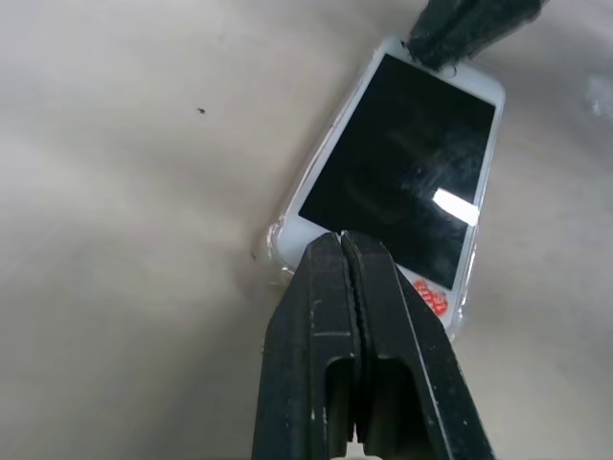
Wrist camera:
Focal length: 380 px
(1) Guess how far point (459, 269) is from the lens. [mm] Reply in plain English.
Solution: Point (459, 269) sits about 115 mm away.
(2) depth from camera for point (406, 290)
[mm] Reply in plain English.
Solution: Depth: 68 mm.
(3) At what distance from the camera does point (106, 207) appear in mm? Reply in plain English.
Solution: The depth is 103 mm.
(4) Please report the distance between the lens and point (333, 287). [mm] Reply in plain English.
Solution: 68 mm, roughly.
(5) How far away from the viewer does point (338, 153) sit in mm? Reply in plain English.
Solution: Approximately 122 mm.
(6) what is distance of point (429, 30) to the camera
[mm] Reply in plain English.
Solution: The camera is 140 mm from point (429, 30).
